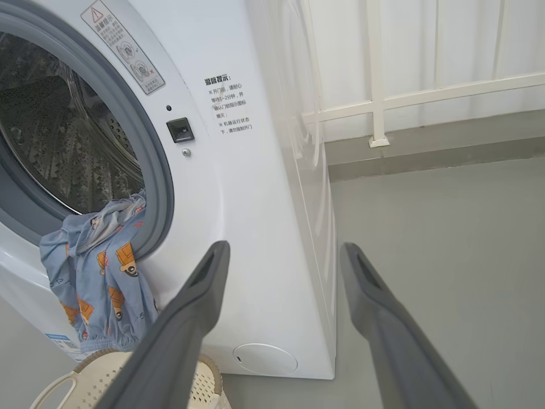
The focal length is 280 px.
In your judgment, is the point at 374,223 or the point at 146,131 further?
the point at 374,223

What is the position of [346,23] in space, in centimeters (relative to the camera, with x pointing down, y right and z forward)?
(-49.4, 20.1, 73.8)

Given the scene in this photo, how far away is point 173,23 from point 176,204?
0.589 feet

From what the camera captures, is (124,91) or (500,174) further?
(500,174)

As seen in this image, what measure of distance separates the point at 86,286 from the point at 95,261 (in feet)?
0.141

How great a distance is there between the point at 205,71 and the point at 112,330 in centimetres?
37.2

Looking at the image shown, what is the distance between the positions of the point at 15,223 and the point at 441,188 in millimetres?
946

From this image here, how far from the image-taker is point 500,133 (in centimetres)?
80.4

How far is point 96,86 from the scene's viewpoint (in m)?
0.254

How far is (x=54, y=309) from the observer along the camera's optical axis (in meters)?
0.468

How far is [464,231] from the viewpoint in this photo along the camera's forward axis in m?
0.633

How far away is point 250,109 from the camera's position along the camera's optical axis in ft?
0.718

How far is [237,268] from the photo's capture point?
32.3cm

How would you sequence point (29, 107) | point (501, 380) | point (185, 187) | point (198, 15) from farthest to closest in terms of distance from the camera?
point (29, 107)
point (501, 380)
point (185, 187)
point (198, 15)

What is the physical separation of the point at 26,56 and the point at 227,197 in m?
0.473

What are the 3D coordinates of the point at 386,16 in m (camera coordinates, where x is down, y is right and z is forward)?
(-0.502, 0.306, 0.719)

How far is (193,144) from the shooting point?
0.266m

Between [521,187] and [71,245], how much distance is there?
98.3cm

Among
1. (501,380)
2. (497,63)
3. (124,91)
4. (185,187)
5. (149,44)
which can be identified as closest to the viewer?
(149,44)

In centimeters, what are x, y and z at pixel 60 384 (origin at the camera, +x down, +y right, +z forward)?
(28.2, -33.1, 42.1)

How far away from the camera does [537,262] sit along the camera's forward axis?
1.690 ft

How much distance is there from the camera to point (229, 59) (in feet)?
0.664

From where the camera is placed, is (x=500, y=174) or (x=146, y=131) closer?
(x=146, y=131)
